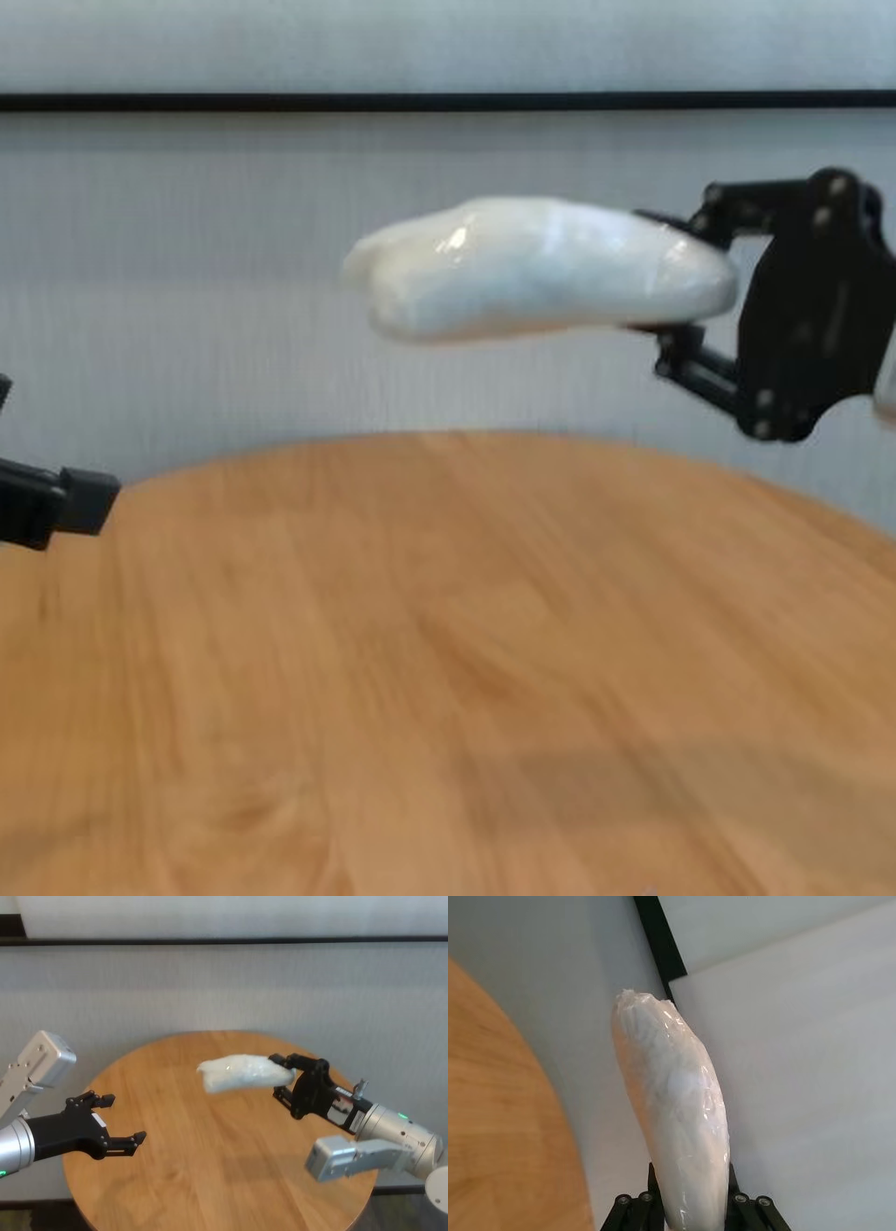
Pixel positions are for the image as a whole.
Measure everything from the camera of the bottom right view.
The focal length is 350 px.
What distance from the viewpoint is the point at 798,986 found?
25.53 inches

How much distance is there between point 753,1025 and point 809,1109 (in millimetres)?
181

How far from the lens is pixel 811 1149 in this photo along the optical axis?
0.524 metres

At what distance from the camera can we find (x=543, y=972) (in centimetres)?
82.0

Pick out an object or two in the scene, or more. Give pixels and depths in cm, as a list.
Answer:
- table (468, 1133): 35.8 cm
- sandbag (677, 1124): 14.0 cm

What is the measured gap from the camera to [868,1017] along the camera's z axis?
594 millimetres

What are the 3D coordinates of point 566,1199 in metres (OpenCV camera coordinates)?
(-0.159, 0.206, 0.505)

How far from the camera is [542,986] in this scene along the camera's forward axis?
80.1 centimetres

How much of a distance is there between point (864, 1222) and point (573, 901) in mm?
925

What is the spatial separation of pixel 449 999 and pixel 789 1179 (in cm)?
52.0

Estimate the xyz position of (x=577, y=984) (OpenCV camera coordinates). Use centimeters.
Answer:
(-21.2, -17.7, 78.2)

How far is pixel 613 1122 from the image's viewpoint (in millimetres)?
633

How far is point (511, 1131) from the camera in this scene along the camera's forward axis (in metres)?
0.434

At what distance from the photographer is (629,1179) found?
0.583 m

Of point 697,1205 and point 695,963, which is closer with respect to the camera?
point 697,1205

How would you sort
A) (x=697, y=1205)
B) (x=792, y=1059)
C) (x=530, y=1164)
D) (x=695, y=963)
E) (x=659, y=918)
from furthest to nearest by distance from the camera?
1. (x=659, y=918)
2. (x=695, y=963)
3. (x=792, y=1059)
4. (x=530, y=1164)
5. (x=697, y=1205)

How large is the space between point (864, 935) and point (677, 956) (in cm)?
36.3

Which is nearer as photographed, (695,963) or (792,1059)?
(792,1059)
